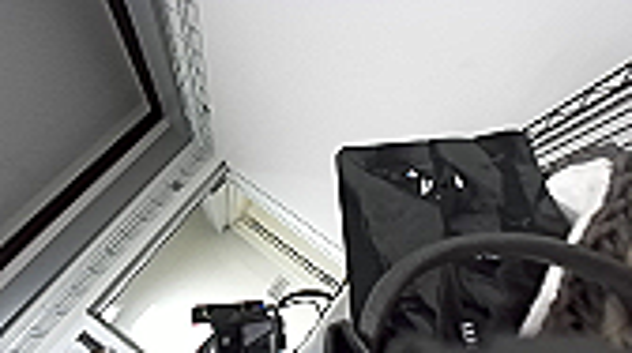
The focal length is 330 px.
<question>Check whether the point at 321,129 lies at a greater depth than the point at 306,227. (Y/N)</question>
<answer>N</answer>
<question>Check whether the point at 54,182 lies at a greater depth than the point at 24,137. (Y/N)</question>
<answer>Y</answer>
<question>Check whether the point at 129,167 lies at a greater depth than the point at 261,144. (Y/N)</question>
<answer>Y</answer>
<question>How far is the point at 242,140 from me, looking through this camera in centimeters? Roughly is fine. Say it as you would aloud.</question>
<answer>one hundred thirty-nine centimetres</answer>
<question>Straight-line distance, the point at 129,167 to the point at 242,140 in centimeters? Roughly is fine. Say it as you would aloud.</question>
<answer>sixty-two centimetres</answer>
